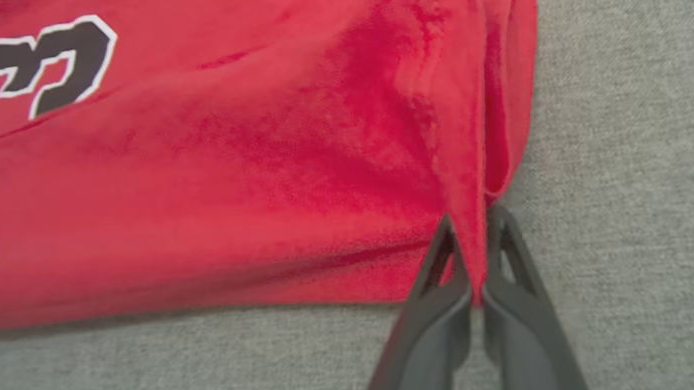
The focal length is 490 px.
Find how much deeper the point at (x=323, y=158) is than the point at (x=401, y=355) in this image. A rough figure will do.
Roughly 7 cm.
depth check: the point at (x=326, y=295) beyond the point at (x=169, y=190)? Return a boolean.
false
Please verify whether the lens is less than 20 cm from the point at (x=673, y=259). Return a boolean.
true
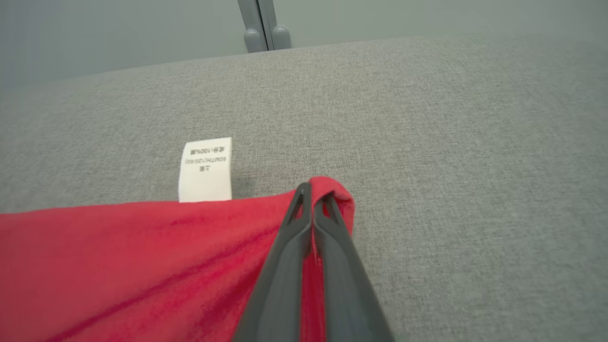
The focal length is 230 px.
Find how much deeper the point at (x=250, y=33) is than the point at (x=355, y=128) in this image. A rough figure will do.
Roughly 38 cm.
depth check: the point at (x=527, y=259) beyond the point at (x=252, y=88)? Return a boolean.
false
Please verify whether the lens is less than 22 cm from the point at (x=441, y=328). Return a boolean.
true
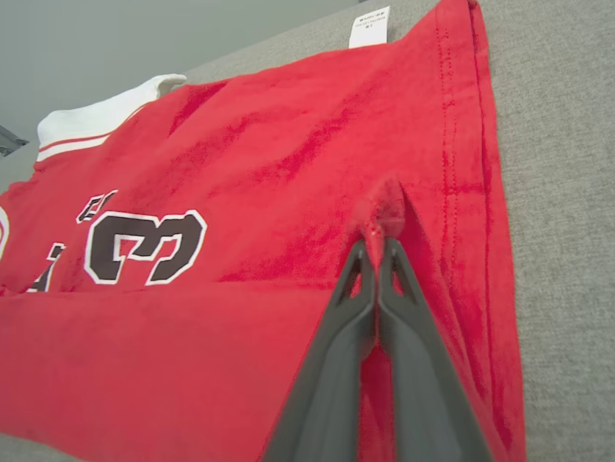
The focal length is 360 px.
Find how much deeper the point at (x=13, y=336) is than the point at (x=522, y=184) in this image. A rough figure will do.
Roughly 8 cm.
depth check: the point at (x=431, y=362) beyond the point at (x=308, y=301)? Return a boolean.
false
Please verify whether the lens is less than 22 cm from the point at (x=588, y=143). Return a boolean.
true
